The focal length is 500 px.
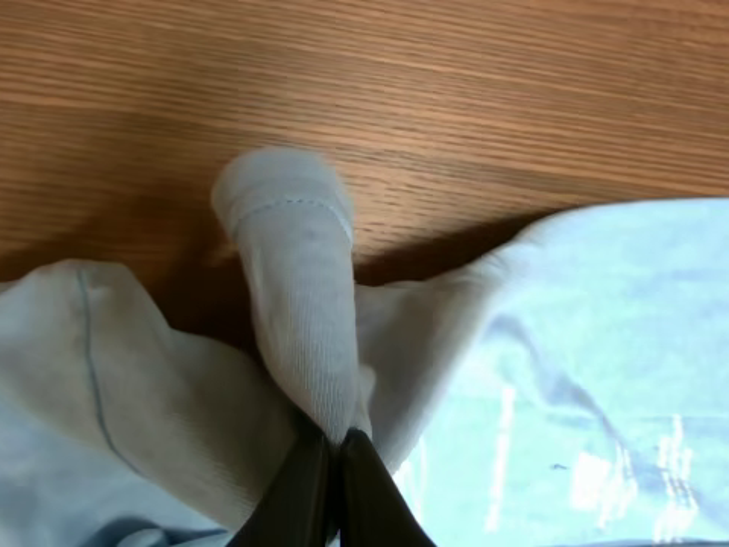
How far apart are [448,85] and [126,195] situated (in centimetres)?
17.0

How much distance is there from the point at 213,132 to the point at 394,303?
0.395 feet

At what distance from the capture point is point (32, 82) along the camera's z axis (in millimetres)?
215

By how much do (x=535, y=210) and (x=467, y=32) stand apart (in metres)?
0.100

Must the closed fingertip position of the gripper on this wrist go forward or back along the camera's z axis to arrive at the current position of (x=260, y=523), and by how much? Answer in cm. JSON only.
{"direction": "back", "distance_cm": 3.6}

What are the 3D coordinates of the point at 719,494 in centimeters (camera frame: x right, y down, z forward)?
(23.3, 14.6, 33.5)

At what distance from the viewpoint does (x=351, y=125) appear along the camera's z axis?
0.814 ft

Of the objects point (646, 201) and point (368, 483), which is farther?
point (646, 201)

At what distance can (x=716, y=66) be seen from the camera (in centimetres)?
28.5

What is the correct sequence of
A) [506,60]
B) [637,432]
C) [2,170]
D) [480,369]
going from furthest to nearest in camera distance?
1. [637,432]
2. [480,369]
3. [506,60]
4. [2,170]

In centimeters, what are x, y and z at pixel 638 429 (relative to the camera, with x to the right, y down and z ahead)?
(17.0, 9.7, 31.3)

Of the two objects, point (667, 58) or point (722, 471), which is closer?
point (667, 58)

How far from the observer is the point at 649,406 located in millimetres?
312

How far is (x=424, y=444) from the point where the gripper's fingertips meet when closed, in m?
0.204

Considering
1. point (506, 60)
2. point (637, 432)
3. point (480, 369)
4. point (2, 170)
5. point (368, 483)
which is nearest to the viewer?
point (368, 483)

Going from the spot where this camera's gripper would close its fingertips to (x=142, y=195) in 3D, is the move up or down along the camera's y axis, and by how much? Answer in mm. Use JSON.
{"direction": "up", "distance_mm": 72}

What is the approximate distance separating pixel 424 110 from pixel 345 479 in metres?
0.217

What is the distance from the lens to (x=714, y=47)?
0.928 ft

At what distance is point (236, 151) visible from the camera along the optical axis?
0.782ft

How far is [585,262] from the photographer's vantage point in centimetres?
28.7

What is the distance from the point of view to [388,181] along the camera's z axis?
25.7 centimetres

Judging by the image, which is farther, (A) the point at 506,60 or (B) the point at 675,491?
(B) the point at 675,491

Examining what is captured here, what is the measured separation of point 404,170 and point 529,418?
0.163 metres

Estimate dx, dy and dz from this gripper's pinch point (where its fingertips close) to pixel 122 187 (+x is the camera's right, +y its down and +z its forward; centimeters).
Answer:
(-11.0, -7.5, 13.5)

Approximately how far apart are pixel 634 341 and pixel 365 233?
6.99 inches

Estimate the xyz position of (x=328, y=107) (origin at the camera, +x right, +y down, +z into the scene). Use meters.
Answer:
(-0.018, -0.083, 0.244)

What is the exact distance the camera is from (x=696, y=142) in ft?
0.951
